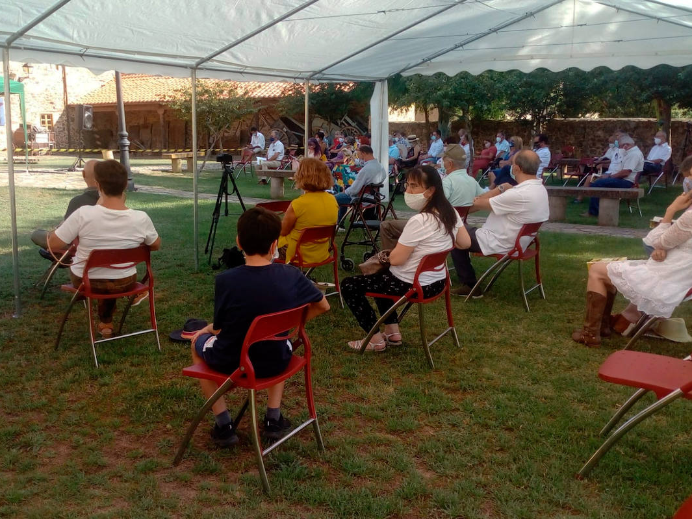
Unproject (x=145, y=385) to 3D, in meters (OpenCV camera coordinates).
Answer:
(-1.18, 0.74, 3.74)

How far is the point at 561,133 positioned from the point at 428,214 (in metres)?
18.0

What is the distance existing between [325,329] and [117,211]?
1.75m

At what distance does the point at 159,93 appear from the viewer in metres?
28.2

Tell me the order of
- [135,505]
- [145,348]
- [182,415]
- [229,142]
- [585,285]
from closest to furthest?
1. [135,505]
2. [182,415]
3. [145,348]
4. [585,285]
5. [229,142]

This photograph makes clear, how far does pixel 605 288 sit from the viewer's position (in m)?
4.55

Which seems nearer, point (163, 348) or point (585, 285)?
point (163, 348)

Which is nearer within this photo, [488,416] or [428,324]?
[488,416]

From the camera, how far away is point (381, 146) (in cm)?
1072

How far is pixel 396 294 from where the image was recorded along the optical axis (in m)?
4.17

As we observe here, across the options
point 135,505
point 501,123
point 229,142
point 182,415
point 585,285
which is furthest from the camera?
point 229,142

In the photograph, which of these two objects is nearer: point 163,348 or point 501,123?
point 163,348

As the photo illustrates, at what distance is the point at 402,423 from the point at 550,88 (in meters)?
17.9

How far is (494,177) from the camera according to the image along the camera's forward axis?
1234 cm

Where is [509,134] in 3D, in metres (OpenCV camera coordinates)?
(5.36, -4.09, 21.47)

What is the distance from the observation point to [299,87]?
23724 millimetres

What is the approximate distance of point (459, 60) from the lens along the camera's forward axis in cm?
845

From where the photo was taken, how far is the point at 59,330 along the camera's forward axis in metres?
4.24

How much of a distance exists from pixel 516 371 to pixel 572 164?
42.3 feet

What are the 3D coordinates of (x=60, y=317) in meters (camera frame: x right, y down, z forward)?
(-2.23, 0.46, 4.94)

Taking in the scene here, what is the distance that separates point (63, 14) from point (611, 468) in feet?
14.6

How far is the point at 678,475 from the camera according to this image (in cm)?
290

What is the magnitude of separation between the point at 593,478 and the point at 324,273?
4176mm
